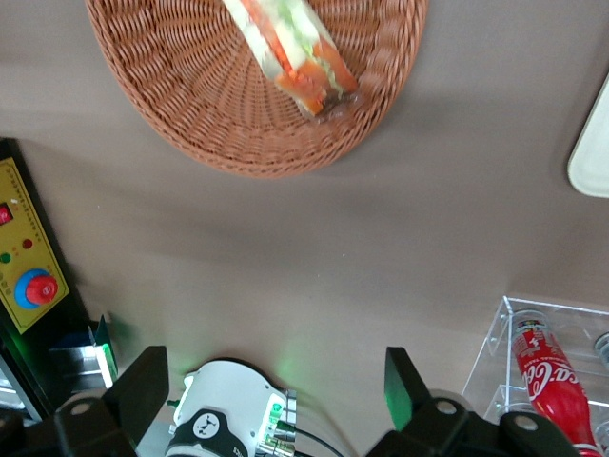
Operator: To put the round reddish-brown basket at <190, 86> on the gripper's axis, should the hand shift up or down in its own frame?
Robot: up
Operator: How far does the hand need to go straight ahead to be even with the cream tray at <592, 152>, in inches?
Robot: 8.0 in
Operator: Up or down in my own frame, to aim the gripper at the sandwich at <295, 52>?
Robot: up
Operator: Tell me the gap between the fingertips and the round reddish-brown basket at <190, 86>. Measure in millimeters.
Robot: 330 mm
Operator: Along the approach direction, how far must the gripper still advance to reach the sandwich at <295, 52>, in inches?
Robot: 4.6 in
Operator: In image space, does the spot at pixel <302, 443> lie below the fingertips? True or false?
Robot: true
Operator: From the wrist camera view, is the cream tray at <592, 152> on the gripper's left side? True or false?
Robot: false
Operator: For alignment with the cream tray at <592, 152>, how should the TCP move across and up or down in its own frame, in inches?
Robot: 11.3 in right / 3.8 in up
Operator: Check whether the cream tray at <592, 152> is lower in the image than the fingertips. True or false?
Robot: false
